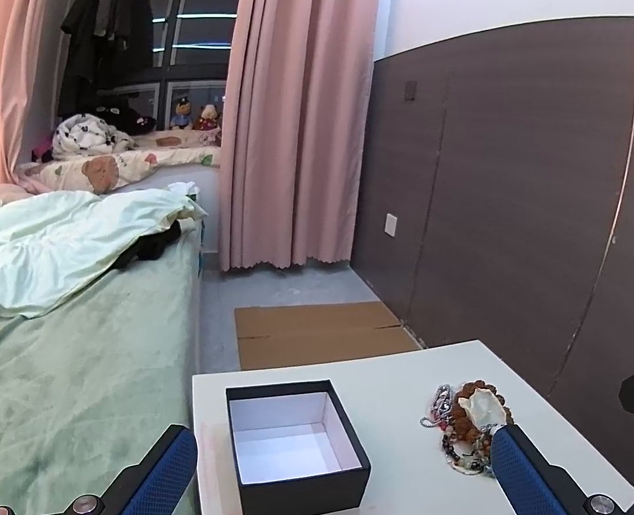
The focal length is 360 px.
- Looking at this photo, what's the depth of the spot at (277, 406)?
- Approx. 33.0 cm
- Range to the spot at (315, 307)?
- Approx. 156.9 cm
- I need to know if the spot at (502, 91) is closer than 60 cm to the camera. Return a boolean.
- False
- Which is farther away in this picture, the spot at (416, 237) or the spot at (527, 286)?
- The spot at (416, 237)
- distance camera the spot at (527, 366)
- Approx. 79.9 cm
